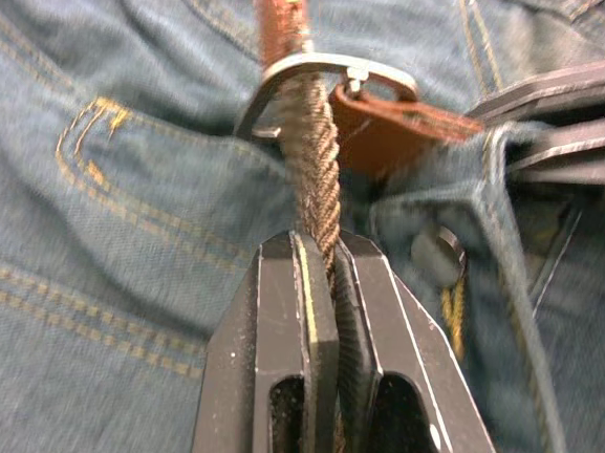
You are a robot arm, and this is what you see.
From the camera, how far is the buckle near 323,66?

Approx. 9.2 cm.

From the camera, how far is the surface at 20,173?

Approx. 14.0 cm.

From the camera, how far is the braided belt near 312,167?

Approx. 8.8 cm.

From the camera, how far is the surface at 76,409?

Approx. 11.2 cm.

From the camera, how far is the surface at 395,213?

Approx. 12.1 cm.

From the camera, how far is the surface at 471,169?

Approx. 10.1 cm.

